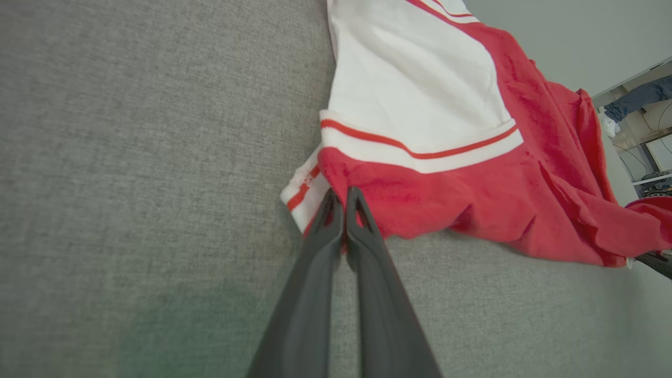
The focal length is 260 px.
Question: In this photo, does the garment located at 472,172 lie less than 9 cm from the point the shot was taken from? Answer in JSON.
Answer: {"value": false}

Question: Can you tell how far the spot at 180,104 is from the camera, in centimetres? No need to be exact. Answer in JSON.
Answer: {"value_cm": 10}

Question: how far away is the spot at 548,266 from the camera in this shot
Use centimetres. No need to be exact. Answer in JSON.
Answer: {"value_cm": 19}

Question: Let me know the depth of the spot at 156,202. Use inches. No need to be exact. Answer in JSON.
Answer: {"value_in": 3}

